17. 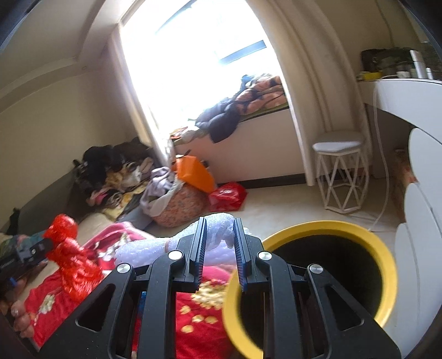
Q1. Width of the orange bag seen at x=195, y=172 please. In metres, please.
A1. 0.25 meters.

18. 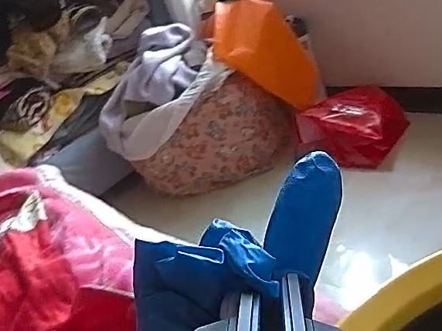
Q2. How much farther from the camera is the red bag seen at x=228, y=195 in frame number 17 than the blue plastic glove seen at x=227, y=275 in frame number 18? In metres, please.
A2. 1.38 meters.

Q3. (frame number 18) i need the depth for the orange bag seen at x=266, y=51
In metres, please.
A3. 1.48 meters.

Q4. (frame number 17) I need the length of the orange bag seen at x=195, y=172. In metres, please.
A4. 0.43 meters.

